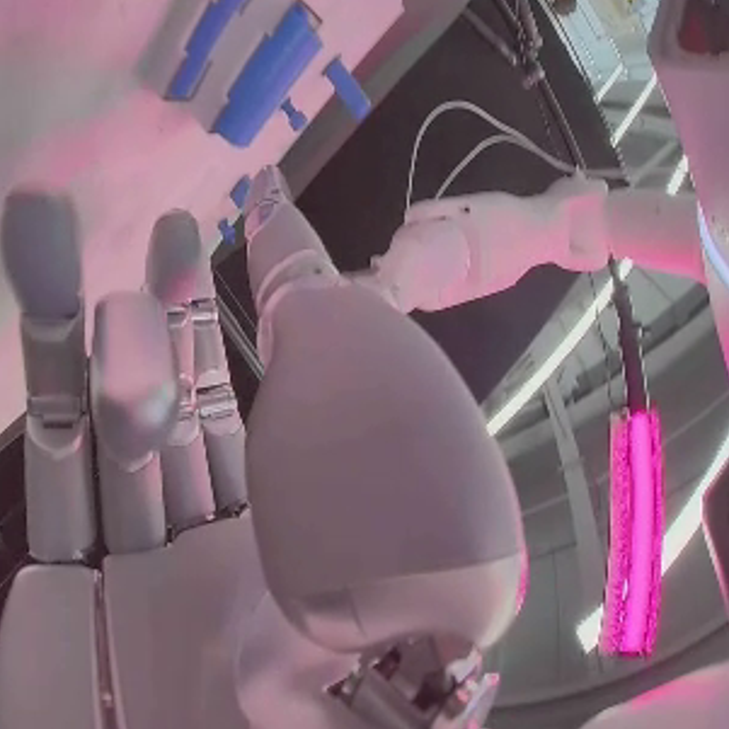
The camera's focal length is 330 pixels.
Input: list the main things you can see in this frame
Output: robot hand, robot arm, blue pieces, table, cables, glowing light bar
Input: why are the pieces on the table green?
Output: they're not green, they're blue
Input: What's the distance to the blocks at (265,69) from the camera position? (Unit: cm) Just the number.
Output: 11.3
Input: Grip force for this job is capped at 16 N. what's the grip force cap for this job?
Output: The grip force is capped at 16 N.
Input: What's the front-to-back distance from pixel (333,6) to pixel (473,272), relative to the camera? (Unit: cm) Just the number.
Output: 27.2
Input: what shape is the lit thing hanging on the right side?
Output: long, narrow bar
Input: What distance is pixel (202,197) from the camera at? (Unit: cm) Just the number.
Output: 22.2
